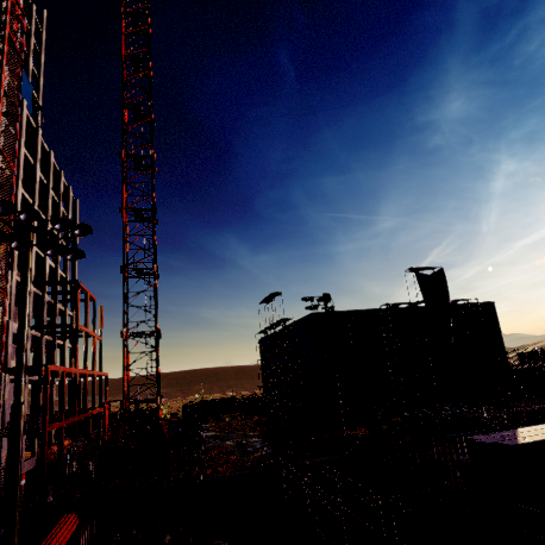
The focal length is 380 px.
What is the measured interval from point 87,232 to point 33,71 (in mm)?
52427

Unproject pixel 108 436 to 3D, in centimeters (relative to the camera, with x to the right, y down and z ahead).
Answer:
(-1327, 1325, 3068)

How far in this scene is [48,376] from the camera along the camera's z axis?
84.4 ft

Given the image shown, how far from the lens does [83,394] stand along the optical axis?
36.5 metres

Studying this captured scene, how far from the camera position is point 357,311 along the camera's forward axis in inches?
1666

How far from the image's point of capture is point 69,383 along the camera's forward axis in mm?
46708

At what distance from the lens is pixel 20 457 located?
10423mm

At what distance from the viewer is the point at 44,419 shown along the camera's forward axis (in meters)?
25.0

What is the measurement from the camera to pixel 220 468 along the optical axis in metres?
24.9

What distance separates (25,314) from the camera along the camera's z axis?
37.3ft

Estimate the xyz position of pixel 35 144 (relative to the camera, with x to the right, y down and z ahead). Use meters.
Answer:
(-23.22, -12.50, 37.59)

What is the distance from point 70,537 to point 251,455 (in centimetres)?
1461

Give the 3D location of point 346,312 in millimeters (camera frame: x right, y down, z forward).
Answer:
(8201, 4408, 41972)

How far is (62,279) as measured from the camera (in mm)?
46046

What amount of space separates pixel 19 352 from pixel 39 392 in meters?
29.7

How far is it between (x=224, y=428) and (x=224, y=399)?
19495 mm
